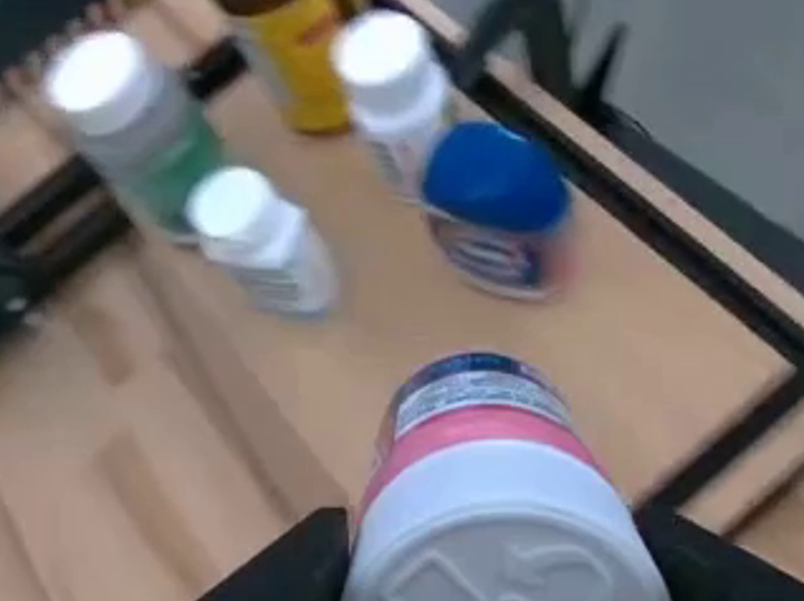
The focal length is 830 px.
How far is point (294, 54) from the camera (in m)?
0.435
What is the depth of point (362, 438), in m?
0.417
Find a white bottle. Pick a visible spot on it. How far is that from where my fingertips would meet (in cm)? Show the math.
Where the fingertips would meet: at (502, 536), depth ≈ 10.9 cm
White bottle: at (259, 233), depth ≈ 38.7 cm
Forward = object depth - fingertip depth = 38.7 - 10.9 = 27.8 cm
Right of the fingertips ≈ -8.7 cm
Down from the fingertips ≈ -9.5 cm
Total distance = sqrt(forward^2 + right^2 + down^2) = sqrt(27.8^2 + (-8.7)^2 + (-9.5)^2) = 30.6 cm
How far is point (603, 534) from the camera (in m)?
0.087
